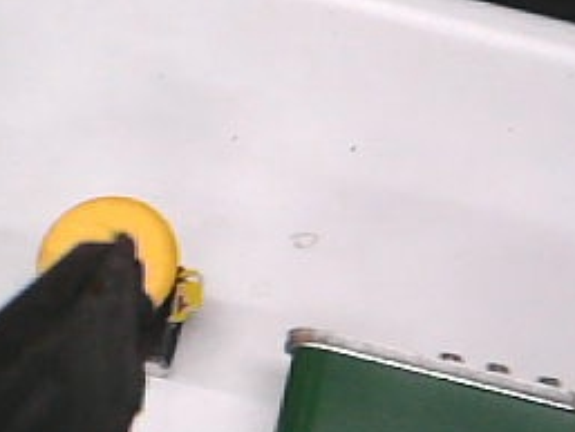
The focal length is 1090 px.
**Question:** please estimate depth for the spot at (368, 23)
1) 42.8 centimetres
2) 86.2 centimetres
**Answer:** 1

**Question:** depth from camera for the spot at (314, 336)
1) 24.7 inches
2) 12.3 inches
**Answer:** 2

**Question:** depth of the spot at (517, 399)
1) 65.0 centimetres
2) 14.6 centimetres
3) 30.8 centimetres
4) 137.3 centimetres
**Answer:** 3

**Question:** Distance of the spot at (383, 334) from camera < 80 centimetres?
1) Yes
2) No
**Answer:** 1

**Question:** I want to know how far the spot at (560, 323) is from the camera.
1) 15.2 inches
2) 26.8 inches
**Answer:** 1

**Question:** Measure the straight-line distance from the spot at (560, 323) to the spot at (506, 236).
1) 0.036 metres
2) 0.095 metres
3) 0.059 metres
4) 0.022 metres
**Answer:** 1

